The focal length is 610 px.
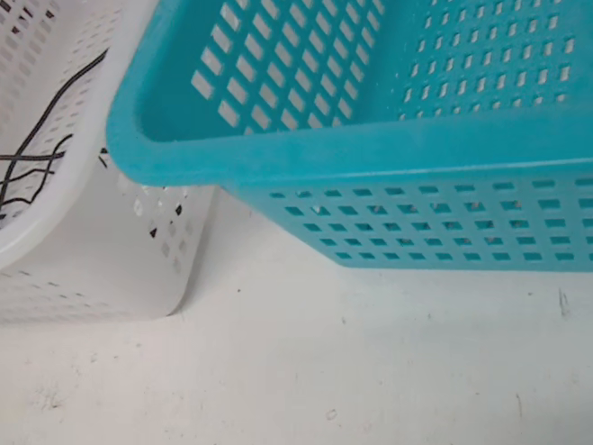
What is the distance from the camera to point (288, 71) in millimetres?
280

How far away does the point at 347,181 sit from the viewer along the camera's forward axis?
168mm

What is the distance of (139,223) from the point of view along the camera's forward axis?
26.5 centimetres

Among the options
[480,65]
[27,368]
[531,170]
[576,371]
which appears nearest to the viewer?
[531,170]

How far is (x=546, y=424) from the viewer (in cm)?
20.0

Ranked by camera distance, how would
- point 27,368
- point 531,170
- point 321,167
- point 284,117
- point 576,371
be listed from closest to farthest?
point 531,170
point 321,167
point 576,371
point 284,117
point 27,368

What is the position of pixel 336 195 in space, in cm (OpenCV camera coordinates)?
(1.4, -0.7, 19.7)

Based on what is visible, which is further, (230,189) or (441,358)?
(441,358)

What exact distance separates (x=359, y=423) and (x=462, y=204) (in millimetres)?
95

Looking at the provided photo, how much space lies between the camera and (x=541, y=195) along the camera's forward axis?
17.0cm

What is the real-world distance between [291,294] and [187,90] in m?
0.100

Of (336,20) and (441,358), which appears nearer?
(441,358)

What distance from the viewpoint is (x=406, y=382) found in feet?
0.767

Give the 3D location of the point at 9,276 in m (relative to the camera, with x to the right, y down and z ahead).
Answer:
(-0.119, 0.023, 0.250)

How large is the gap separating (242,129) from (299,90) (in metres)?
0.043

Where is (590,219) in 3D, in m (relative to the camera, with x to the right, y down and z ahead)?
(0.086, 0.000, 0.180)

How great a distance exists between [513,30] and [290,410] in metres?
0.203

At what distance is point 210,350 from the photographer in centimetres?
29.1

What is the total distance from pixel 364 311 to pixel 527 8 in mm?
162

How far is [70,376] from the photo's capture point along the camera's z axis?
12.85 inches

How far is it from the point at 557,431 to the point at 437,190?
0.090 m

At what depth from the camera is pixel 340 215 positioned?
215mm

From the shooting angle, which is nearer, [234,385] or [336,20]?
[234,385]
